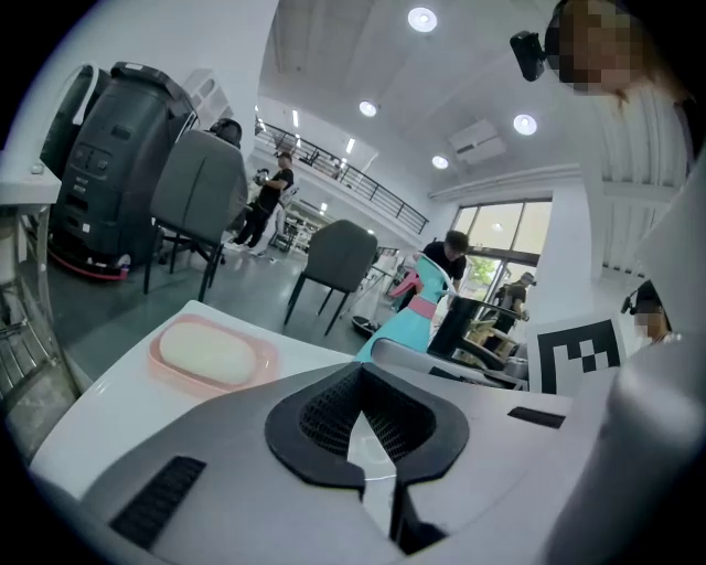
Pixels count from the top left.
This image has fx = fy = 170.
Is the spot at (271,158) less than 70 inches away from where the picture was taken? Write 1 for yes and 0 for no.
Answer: 0
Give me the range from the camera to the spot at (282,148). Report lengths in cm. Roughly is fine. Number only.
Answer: 457
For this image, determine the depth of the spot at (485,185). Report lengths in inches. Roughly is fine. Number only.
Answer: 151
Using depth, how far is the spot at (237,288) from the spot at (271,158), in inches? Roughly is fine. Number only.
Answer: 216
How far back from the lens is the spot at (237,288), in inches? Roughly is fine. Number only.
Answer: 46
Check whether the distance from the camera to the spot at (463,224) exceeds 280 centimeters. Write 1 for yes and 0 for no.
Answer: 1
